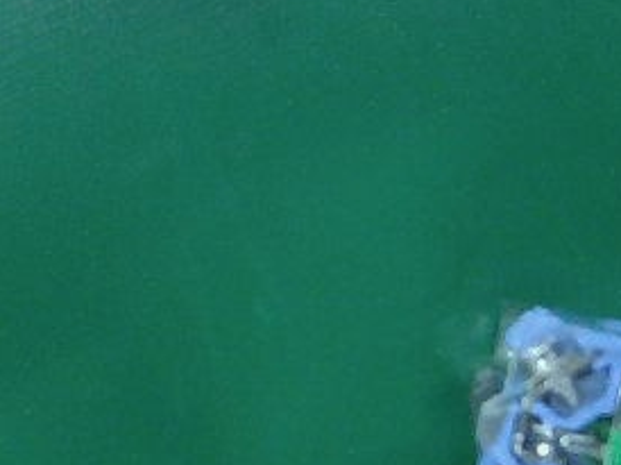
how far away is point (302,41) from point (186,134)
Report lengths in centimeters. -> 2.0 cm.
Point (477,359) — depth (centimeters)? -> 14.7 cm.
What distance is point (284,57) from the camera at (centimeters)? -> 14.4 cm.
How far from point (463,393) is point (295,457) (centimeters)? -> 2.6 cm.
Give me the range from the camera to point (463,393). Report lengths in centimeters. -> 14.7 cm.
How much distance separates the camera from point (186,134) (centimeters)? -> 14.6 cm.
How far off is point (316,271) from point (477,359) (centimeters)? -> 2.6 cm.
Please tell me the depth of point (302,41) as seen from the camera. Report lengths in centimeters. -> 14.4 cm.
